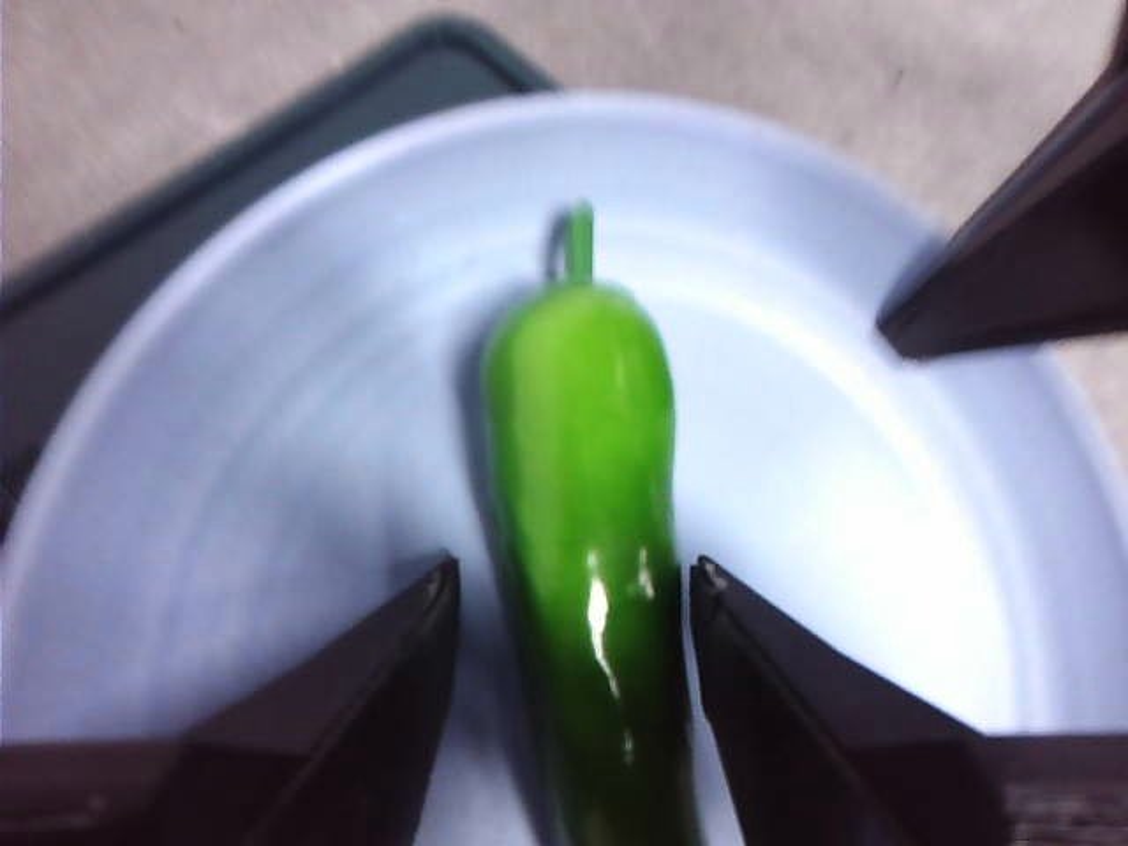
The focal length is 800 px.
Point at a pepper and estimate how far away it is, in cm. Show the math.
Location: (582, 459)
Opposite edges: (498, 536), (674, 521)
Size in pixels = sqrt((674 - 498)^2 + (536 - 521)^2) = 177 px
Actual size: about 2.9 cm
Distance from the camera = focal length * actual size / size in pixels = 800 * 2.9 / 177 = 13.1 cm
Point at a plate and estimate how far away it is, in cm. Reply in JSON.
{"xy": [846, 496], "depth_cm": 17.8}
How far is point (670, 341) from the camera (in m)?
0.179
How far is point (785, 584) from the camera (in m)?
0.168
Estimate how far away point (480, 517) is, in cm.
15.0
